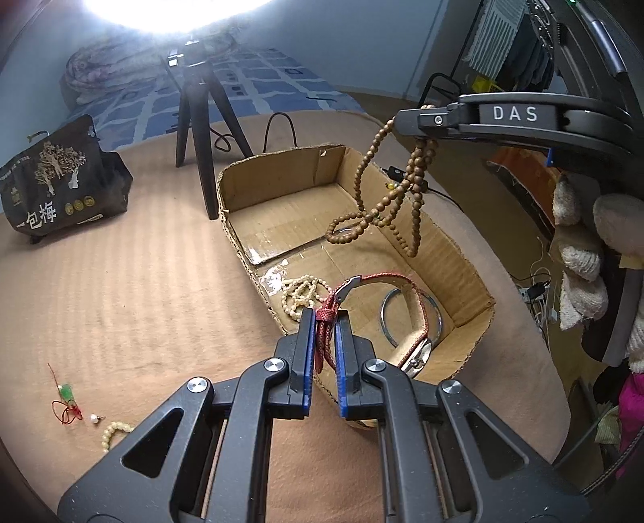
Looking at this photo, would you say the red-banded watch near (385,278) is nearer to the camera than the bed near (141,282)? Yes.
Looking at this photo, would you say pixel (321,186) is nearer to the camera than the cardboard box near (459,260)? No.
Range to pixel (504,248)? 87.9 cm.
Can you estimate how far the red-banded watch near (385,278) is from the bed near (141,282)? 23.6 cm.
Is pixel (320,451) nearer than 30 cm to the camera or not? Yes.
